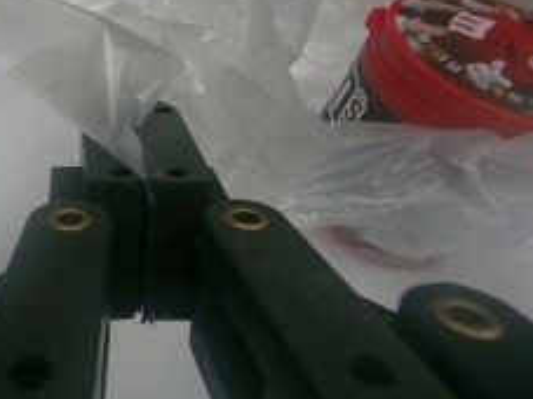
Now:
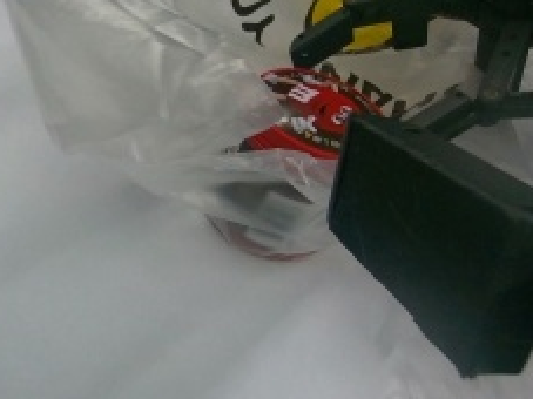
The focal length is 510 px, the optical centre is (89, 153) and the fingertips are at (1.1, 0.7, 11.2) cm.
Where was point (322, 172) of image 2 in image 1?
[514, 159]
